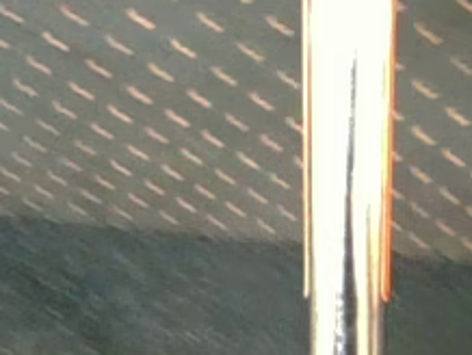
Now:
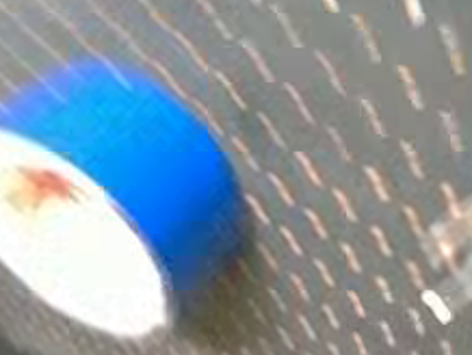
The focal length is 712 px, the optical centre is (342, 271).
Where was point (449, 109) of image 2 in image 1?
out of view
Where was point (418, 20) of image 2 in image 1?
out of view
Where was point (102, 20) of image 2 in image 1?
out of view
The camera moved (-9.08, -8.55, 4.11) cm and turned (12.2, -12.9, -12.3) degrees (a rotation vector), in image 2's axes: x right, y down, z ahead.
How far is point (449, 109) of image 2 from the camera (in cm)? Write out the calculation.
In image 1: out of view, so can't triangulate
Estimated depth ≈ 18.7 cm
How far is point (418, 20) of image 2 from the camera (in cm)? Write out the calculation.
In image 1: out of view, so can't triangulate
Estimated depth ≈ 17.3 cm
